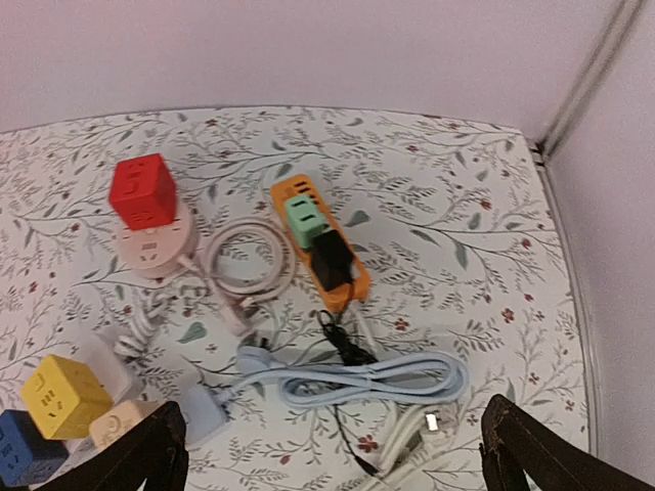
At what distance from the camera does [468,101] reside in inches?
18.48

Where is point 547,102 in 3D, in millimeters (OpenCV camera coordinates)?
(343, -221, 445)

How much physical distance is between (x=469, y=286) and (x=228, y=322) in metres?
0.266

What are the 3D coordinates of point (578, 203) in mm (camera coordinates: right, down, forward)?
(387, -63, 443)

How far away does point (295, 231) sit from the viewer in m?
0.331

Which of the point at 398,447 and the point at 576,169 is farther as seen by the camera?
the point at 576,169

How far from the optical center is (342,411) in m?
0.309

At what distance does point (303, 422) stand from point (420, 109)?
0.453 meters

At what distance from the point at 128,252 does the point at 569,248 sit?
57.0 centimetres

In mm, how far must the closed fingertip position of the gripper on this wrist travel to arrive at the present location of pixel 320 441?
243

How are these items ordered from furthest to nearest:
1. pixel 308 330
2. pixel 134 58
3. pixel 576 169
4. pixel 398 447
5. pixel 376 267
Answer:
1. pixel 576 169
2. pixel 134 58
3. pixel 376 267
4. pixel 308 330
5. pixel 398 447

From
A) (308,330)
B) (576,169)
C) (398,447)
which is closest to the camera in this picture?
(398,447)

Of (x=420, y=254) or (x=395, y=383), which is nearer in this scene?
(x=395, y=383)

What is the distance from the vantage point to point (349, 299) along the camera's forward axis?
0.337 metres

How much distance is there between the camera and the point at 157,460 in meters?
0.074

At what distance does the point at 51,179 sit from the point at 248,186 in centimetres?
35.3

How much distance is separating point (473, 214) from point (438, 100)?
0.187 m

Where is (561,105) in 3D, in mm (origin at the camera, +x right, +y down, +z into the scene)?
(370, -219, 441)

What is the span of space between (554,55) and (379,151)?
0.297 m

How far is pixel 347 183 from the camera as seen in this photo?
435mm

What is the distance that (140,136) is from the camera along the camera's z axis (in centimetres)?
47.7

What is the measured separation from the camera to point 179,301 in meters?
0.358

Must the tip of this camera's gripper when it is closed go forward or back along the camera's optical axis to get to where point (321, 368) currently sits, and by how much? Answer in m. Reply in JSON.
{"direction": "forward", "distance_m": 0.213}

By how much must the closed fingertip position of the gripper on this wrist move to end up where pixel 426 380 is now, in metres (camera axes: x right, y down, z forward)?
(0.092, 0.078, 0.216)

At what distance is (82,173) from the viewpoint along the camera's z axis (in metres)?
0.444

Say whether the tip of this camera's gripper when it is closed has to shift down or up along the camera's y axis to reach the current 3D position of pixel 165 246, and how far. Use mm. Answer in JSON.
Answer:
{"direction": "up", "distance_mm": 50}
